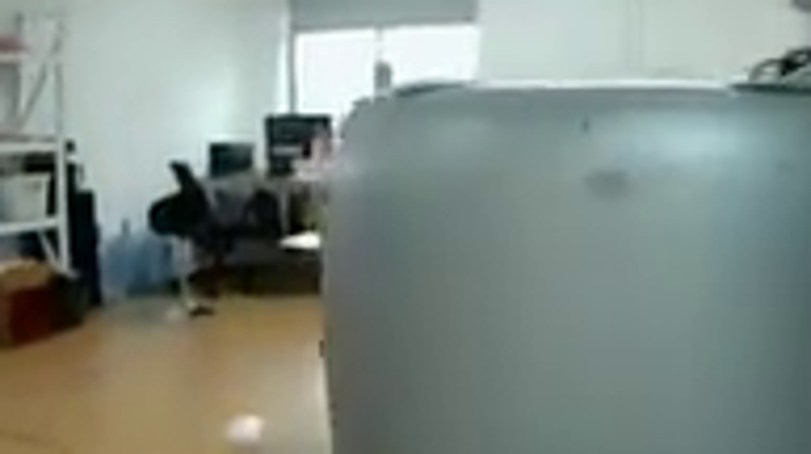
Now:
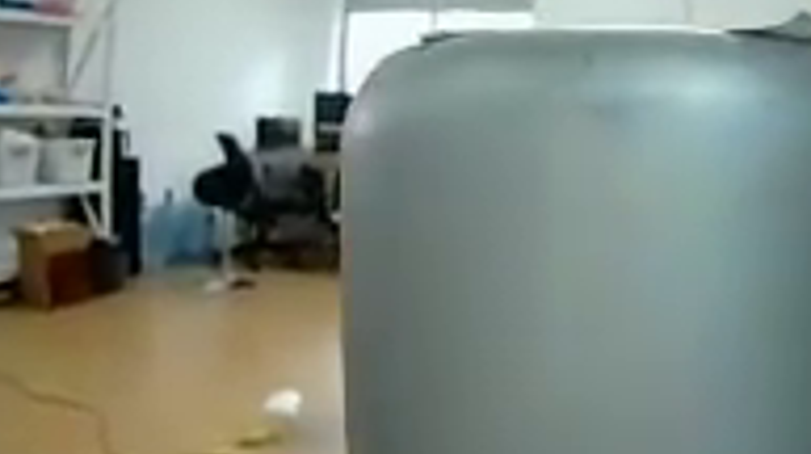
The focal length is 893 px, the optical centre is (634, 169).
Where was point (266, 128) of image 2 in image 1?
[218, 154]
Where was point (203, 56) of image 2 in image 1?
[152, 85]
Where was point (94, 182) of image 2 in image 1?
[50, 218]
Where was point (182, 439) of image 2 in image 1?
out of view
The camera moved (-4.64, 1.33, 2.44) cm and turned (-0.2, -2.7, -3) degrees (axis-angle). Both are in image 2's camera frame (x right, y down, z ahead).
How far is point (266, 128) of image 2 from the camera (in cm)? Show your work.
Match in image 1: (218, 154)
Lens distortion: too large to triangulate
Depth by eye ≈ 539.9 cm
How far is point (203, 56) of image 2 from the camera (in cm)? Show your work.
Match in image 1: (152, 85)
Lens distortion: too large to triangulate
Depth by eye ≈ 508.6 cm
